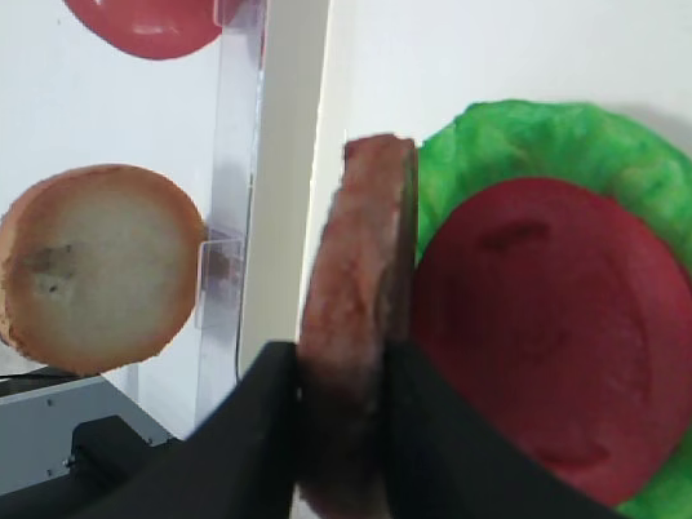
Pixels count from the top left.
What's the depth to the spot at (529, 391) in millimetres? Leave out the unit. 164
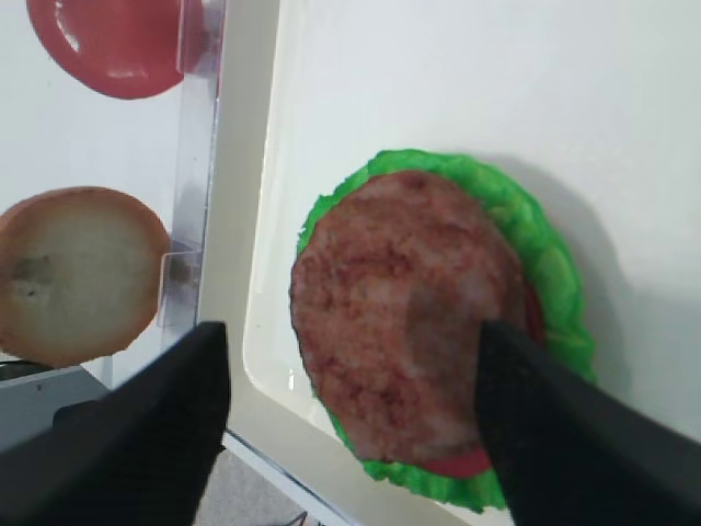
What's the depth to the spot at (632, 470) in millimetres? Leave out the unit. 63
